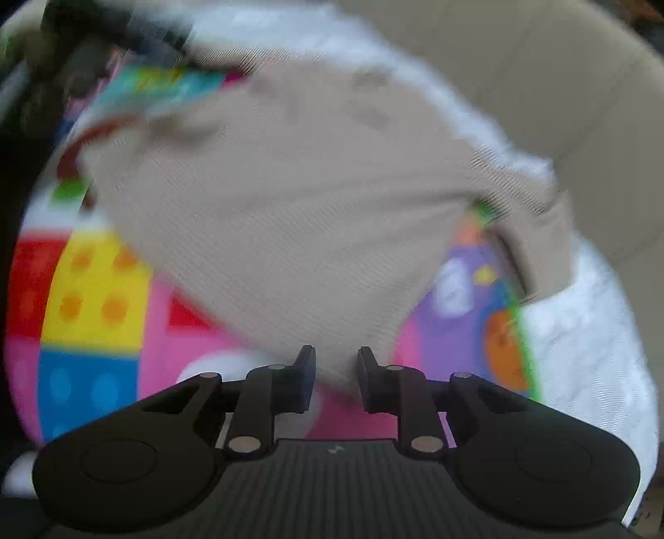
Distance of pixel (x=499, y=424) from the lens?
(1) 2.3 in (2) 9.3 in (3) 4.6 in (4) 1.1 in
(1) 2.3 in

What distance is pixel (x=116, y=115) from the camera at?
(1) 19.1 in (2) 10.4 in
(2) 10.4 in

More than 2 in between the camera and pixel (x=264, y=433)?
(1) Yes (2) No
(1) Yes

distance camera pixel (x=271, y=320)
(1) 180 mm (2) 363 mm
(1) 180 mm

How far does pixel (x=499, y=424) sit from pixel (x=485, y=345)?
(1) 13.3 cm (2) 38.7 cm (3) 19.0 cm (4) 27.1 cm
(3) 19.0 cm

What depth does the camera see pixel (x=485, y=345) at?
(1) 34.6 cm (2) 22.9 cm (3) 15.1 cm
(2) 22.9 cm

